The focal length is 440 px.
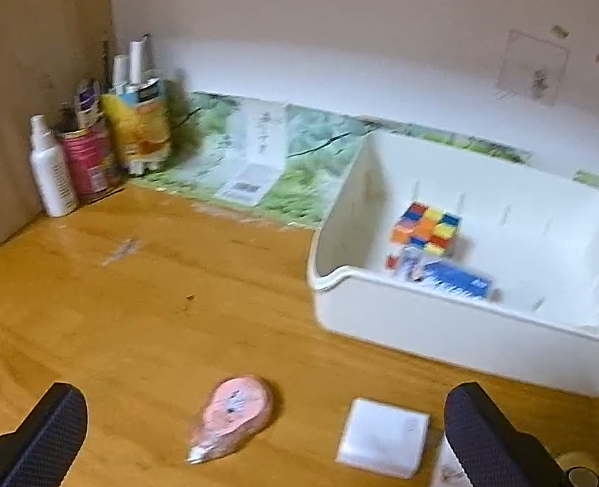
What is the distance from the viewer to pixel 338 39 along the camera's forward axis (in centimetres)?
46.5

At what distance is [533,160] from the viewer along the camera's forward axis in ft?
1.498

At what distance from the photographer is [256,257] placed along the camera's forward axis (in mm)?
457

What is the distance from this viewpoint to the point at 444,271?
36.1 centimetres

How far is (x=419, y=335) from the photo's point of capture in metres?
0.341

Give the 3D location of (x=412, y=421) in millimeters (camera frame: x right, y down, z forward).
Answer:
(82, 124, 286)

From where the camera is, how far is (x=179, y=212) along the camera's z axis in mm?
518

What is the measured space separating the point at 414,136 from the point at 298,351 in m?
0.291

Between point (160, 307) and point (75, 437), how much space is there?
320mm

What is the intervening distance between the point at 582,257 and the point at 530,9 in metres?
0.295

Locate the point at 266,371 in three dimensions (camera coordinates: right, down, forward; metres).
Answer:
(-0.026, 0.105, 0.348)

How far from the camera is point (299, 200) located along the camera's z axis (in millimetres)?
541

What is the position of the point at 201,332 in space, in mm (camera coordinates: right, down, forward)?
(-86, 79, 376)

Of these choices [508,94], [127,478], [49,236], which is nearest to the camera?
[127,478]

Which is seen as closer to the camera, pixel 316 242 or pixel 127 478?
pixel 127 478

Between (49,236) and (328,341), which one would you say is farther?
(49,236)

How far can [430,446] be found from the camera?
29.7cm

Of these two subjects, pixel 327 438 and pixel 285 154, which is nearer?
pixel 327 438

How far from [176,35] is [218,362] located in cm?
43.0

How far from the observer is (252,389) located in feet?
1.027

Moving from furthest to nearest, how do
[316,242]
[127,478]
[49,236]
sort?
[49,236] > [316,242] > [127,478]

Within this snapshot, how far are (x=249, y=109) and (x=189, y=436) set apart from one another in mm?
416

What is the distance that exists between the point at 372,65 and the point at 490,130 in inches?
6.04
